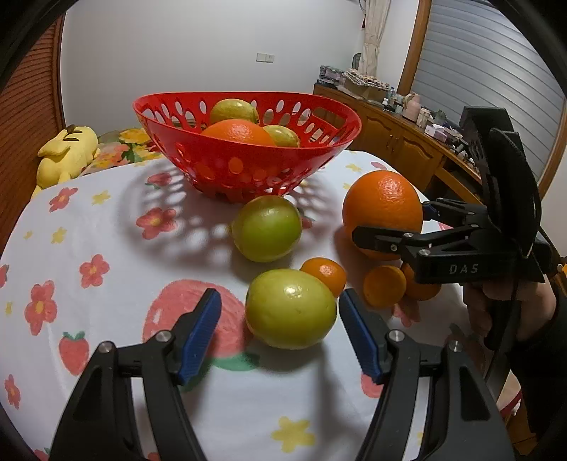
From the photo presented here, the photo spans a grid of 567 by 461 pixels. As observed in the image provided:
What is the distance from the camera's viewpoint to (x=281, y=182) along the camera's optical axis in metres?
0.190

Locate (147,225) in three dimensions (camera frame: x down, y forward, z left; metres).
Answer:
(-0.010, 0.186, 0.132)

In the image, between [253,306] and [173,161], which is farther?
[173,161]

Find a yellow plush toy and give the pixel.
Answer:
[67,153]

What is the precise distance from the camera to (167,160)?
10.77 inches

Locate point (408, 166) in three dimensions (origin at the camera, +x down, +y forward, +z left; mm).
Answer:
(-479, 1257, -872)

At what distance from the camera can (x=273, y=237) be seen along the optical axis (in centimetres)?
15.2

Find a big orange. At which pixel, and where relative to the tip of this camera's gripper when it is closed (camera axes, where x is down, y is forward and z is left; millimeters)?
(383, 209), offset (-55, 27, -81)

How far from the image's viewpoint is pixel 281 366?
124 mm

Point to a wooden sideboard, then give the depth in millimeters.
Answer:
(408, 142), 1198 millimeters

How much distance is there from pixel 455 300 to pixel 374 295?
5.45 inches

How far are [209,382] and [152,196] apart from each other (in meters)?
0.201

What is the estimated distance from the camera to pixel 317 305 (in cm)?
11.2

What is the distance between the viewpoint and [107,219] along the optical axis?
0.587 feet

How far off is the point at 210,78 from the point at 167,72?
41.4cm

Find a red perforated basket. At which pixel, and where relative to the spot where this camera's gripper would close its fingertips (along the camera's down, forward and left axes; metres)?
(248, 160), offset (-0.088, 0.015, 0.023)

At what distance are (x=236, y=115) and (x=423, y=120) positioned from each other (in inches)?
66.54

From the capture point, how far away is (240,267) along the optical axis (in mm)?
174

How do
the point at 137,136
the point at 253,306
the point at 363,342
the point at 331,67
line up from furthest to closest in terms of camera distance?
the point at 331,67 → the point at 137,136 → the point at 253,306 → the point at 363,342

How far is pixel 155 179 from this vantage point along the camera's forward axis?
0.784 ft

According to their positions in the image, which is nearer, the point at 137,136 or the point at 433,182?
the point at 137,136
